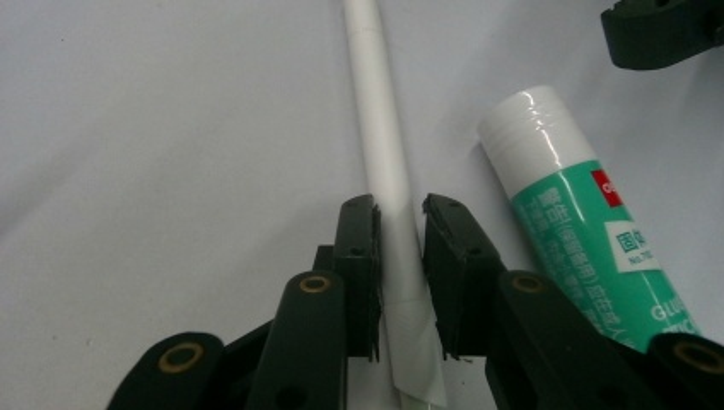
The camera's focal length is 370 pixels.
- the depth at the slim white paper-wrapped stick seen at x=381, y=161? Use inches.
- 3.9 in
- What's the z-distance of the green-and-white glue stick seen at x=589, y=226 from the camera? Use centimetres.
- 9.1 cm
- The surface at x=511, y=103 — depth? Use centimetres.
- 10.5 cm
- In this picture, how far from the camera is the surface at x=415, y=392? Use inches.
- 3.2 in
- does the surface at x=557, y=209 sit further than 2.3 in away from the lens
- yes
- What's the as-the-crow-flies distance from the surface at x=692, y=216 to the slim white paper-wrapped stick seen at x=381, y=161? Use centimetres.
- 10.4 cm
